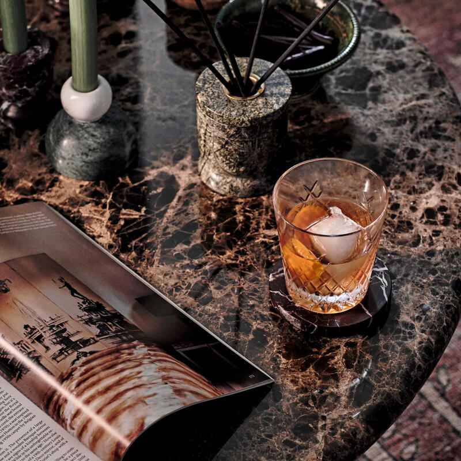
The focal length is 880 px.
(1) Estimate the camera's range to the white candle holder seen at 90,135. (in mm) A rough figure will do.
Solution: approximately 769 mm
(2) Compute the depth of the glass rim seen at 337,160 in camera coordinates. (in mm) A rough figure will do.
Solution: approximately 679 mm
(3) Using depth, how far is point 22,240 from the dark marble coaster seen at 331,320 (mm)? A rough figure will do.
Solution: approximately 258 mm
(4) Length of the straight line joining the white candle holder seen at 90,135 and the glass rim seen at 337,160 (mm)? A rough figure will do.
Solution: approximately 225 mm
